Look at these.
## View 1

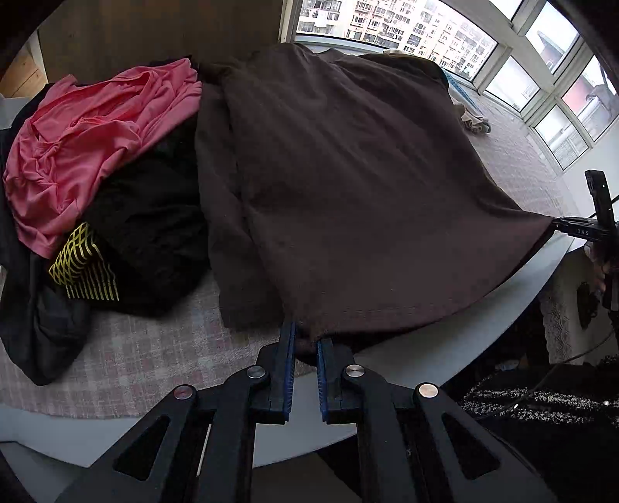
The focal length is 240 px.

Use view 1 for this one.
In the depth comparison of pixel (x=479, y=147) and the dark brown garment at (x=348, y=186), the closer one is the dark brown garment at (x=348, y=186).
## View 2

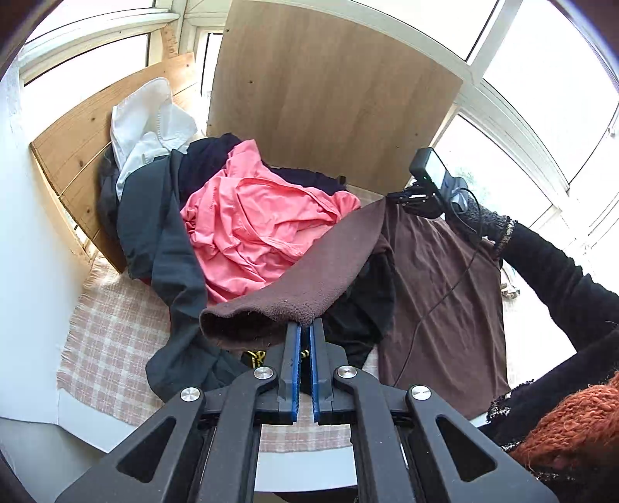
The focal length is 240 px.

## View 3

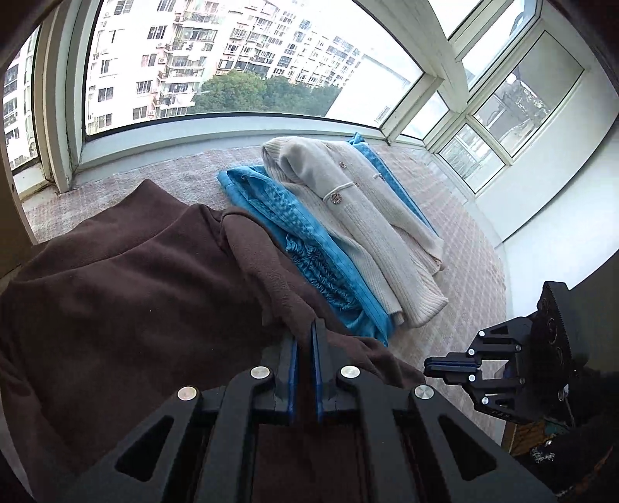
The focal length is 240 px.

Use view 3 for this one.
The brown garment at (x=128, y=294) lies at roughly 13.4 cm from the camera.
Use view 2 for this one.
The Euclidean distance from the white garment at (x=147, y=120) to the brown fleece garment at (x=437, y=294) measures 62.8 cm.
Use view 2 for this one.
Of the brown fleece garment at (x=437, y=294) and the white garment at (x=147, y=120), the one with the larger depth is the brown fleece garment.
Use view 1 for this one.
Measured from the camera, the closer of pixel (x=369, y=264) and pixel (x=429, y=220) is pixel (x=369, y=264).
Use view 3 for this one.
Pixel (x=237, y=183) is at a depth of 24.0 cm.
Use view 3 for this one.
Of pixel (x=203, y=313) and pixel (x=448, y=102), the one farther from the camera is pixel (x=448, y=102).
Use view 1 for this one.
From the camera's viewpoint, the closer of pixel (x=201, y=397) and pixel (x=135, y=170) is pixel (x=201, y=397).
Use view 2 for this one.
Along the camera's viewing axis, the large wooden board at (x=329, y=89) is 39.4 cm out.
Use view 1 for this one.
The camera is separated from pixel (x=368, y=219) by 15.8 cm.
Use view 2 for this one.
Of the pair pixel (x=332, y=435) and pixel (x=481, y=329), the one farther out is pixel (x=481, y=329).
